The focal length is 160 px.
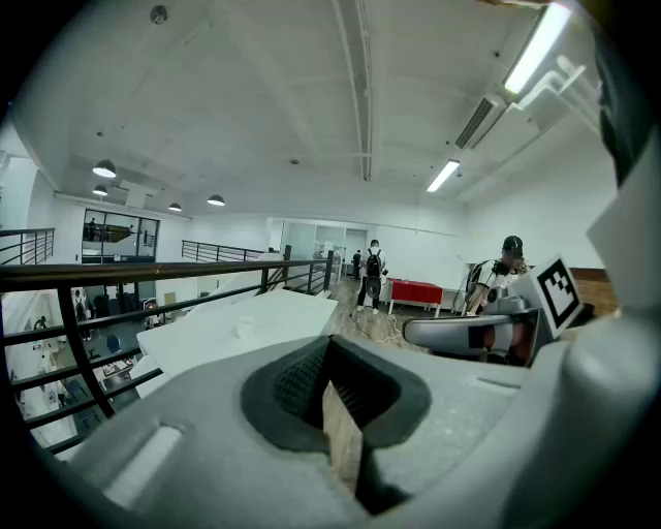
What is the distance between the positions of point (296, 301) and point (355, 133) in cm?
335.2

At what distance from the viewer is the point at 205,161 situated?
3.514 m

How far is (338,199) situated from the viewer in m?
4.466

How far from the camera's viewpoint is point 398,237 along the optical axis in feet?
14.012

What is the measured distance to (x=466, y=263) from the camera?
381.1 centimetres

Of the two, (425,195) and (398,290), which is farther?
(425,195)

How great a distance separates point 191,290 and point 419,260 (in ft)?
27.380

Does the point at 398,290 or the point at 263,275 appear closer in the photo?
the point at 263,275

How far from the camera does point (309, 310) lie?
3.464 feet

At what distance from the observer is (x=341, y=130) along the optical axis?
2624mm

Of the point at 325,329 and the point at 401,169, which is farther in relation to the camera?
the point at 401,169

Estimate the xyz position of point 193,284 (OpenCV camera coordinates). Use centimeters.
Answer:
(-550.8, 92.1, 510.1)

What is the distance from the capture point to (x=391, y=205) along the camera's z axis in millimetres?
4229

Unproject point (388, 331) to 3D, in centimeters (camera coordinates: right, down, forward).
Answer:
(107.5, 126.6, 261.3)

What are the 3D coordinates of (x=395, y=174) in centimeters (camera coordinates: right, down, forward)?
(184.8, -250.0, 390.6)

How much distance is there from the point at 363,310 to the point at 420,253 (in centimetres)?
240.3

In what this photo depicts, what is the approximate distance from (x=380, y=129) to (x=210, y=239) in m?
6.610

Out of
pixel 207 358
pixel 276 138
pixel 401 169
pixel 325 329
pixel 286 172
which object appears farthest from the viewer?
pixel 286 172

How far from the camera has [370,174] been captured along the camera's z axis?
3.952 metres

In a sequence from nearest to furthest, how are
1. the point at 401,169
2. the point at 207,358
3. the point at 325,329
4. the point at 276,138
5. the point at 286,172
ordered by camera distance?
the point at 207,358 → the point at 325,329 → the point at 276,138 → the point at 401,169 → the point at 286,172

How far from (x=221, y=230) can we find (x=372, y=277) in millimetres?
5686

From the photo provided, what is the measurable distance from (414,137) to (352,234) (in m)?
3.797

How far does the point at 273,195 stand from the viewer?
4714 millimetres
